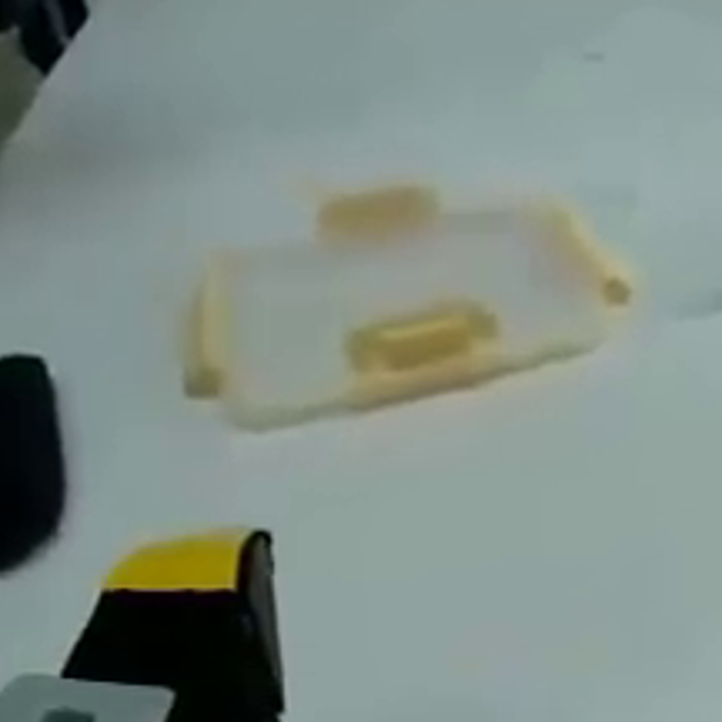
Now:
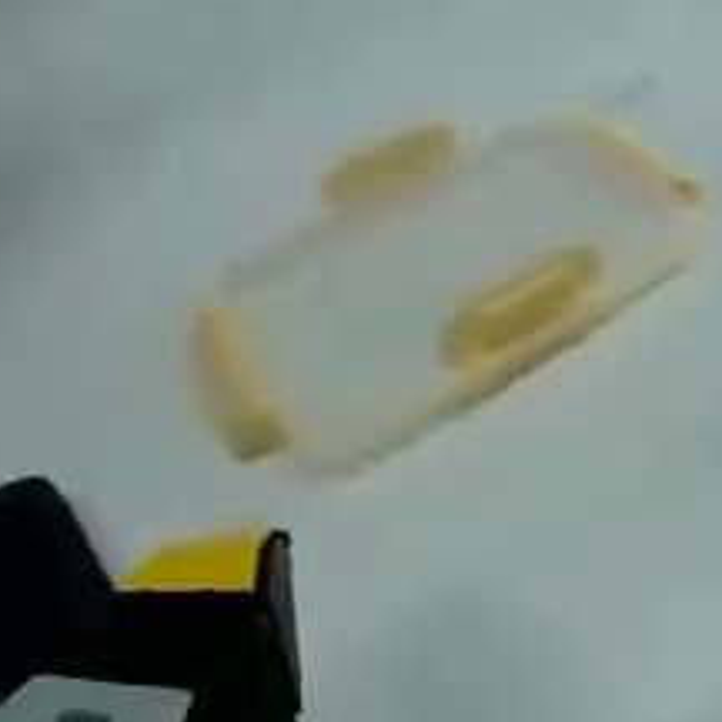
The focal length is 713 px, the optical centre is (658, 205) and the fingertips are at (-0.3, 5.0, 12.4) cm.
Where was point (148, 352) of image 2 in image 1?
[155, 302]
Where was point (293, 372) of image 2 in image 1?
[245, 345]
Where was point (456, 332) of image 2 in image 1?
[359, 343]
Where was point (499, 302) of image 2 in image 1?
[398, 331]
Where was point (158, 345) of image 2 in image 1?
[164, 300]
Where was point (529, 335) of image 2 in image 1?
[428, 367]
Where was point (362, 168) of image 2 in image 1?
[353, 207]
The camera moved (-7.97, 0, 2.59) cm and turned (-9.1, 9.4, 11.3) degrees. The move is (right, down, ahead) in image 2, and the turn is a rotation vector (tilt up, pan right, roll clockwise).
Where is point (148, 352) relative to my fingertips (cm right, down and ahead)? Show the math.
Same point in image 1: (155, 302)
Lens distortion: too large to triangulate
Depth ≈ 21.6 cm
Right of the camera ≈ -19.4 cm
Down from the camera ≈ 5.6 cm
From the fingertips = (right, down, depth) - fingertips = (-19.4, 5.6, 21.6) - (-0.3, 5.0, 12.4) = (-19.1, 0.6, 9.2) cm
Between the fingers? no
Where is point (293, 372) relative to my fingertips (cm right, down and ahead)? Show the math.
Same point in image 1: (245, 345)
Lens distortion: too large to triangulate
Depth ≈ 21.8 cm
Right of the camera ≈ -12.6 cm
Down from the camera ≈ 5.8 cm
From the fingertips = (right, down, depth) - fingertips = (-12.6, 5.8, 21.8) - (-0.3, 5.0, 12.4) = (-12.3, 0.8, 9.4) cm
Between the fingers? no
